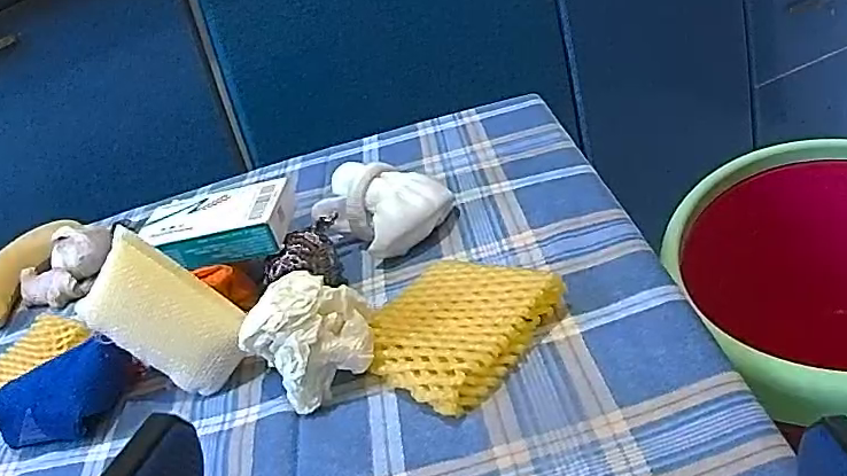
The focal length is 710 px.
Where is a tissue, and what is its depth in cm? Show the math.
Location: (305, 335)
Endpoints: (270, 286), (344, 372)
Apparent size = √((344 − 270)² + (372 − 286)²) = 113 px
Actual size ≈ 5.0 cm
Distance = focal length × actual size / apparent size = 710 × 5.0 / 113 = 31.4 cm
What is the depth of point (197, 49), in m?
0.74
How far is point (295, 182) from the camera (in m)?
0.54
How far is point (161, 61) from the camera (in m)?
0.72
